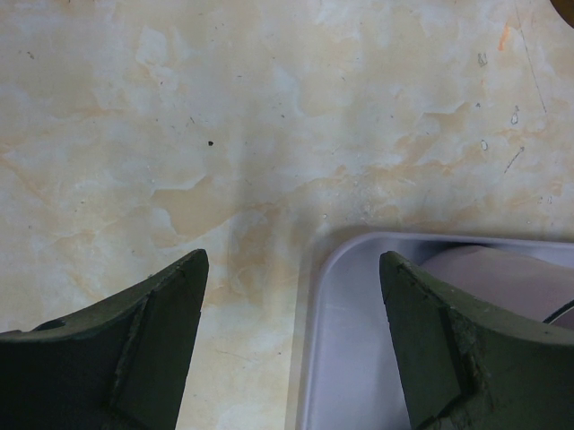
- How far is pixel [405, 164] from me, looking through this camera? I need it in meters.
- 0.194 m
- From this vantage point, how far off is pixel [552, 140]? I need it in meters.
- 0.207 m
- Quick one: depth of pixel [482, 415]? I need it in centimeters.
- 7.1 cm
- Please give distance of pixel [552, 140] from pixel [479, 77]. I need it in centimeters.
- 6.2 cm
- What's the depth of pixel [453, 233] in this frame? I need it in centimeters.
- 20.5 cm
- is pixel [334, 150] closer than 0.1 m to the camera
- no
